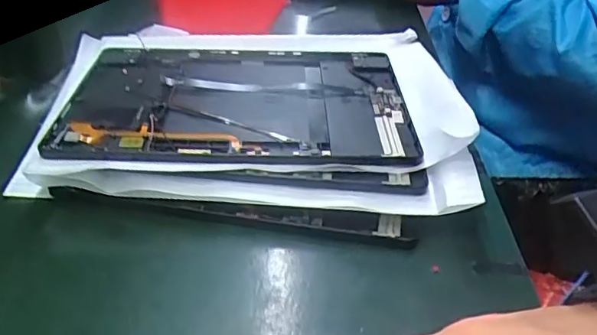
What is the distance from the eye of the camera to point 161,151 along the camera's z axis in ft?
1.082

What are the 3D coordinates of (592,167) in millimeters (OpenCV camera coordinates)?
(367, 0, 675)

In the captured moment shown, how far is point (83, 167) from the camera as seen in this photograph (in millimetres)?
320

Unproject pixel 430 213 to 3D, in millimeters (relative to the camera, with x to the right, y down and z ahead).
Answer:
(77, 27, 315)

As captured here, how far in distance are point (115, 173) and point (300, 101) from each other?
0.141 metres

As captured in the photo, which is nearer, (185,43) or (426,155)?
(426,155)

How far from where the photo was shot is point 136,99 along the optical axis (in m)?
0.384

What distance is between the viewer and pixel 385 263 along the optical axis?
31.1 centimetres

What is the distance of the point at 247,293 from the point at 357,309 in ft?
0.193

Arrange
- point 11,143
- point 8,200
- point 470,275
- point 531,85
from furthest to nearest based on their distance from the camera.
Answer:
1. point 531,85
2. point 11,143
3. point 8,200
4. point 470,275

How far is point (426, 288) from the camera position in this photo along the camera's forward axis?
0.976 feet

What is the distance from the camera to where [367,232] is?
1.047ft

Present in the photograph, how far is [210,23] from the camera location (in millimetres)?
598

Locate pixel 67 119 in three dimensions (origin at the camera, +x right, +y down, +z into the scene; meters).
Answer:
(-0.152, -0.032, 0.358)

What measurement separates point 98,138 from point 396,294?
0.204 meters

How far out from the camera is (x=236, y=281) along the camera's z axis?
0.964 feet

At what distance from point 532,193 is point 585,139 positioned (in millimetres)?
91

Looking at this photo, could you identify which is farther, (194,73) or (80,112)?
(194,73)

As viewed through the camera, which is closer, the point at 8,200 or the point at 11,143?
the point at 8,200

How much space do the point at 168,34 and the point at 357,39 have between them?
0.167 metres

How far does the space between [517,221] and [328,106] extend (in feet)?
1.169

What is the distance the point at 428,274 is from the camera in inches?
11.97

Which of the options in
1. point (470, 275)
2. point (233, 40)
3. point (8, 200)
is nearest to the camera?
point (470, 275)
